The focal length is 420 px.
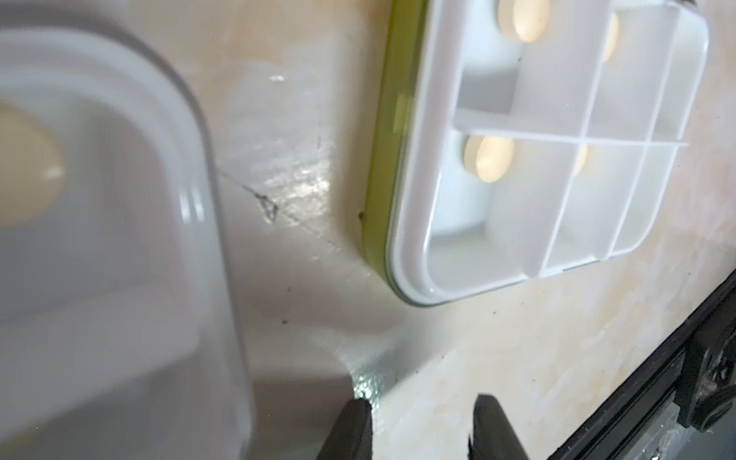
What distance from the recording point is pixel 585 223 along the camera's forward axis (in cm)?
9.9

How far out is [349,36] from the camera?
6.8 centimetres

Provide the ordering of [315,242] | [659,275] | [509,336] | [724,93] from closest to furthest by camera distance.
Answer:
[315,242], [509,336], [724,93], [659,275]

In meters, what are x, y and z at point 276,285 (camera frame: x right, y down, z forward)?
(-0.016, 0.009, 0.079)

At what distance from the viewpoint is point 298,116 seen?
6.9cm

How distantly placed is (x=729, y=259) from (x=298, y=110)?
0.925 ft

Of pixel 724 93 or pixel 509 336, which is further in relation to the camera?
pixel 724 93

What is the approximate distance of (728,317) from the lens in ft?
0.769

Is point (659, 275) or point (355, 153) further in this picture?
point (659, 275)

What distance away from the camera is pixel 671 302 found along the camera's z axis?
200 millimetres

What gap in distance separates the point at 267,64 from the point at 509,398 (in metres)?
0.124

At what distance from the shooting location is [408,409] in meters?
0.113

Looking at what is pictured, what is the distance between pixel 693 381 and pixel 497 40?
0.829 ft

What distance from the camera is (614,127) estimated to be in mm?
88

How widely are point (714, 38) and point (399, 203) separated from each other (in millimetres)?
148

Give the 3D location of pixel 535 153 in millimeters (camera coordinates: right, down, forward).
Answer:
(34, -15, 82)

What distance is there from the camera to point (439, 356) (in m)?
0.112

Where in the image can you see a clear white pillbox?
(3, 215)
